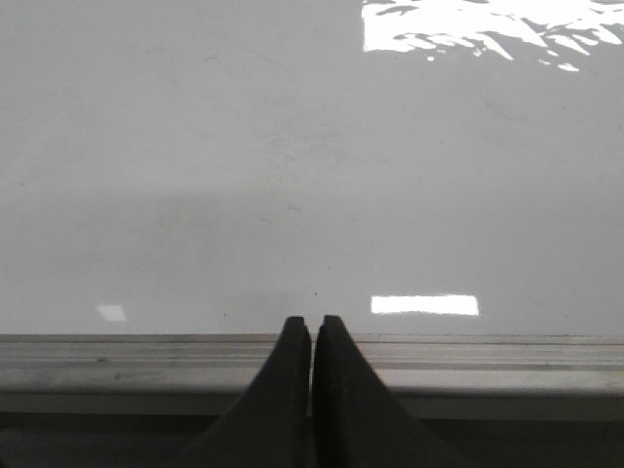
Q1. Say whether the rail at (468, 364) is left of the gripper. True or false?
A1. false

Q2. State the up/down offset of the rail at (468, 364) from the gripper's pointing line in the gripper's frame.
A2. down 4 cm

Q3. Report the distance the rail at (468, 364) lies ahead of the fingertips along the gripper's heading.
A3. 4 cm

